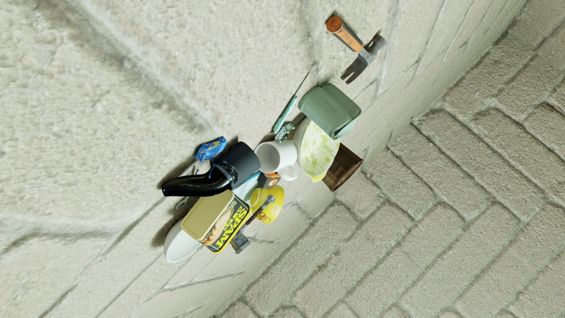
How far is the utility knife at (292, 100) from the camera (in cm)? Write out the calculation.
Edge pixels: (308, 72), (274, 133)
True span parallel to the image plane ≈ 15.6 cm
Apparent span = √((308 − 274)² + (133 − 72)²) = 70 px
Focal length ≈ 410 px
Distance from the camera = focal length × true span ÷ apparent span = 410 × 15.6 ÷ 70 = 91.4 cm
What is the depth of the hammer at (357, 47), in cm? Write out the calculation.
Edge pixels: (326, 21), (372, 61)
True span parallel to the image plane ≈ 13.2 cm
Apparent span = √((372 − 326)² + (61 − 21)²) = 61 px
Distance from the camera = focal length × true span ÷ apparent span = 410 × 13.2 ÷ 61 = 88.7 cm
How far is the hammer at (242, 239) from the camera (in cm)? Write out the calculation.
Edge pixels: (274, 197), (234, 250)
True span parallel to the image plane ≈ 18.6 cm
Apparent span = √((274 − 234)² + (250 − 197)²) = 66 px
Distance from the camera = focal length × true span ÷ apparent span = 410 × 18.6 ÷ 66 = 115.5 cm
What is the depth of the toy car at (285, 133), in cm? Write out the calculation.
Edge pixels: (292, 123), (276, 141)
True span parallel to the image plane ≈ 5.8 cm
Apparent span = √((292 − 276)² + (141 − 123)²) = 24 px
Distance from the camera = focal length × true span ÷ apparent span = 410 × 5.8 ÷ 24 = 99.1 cm
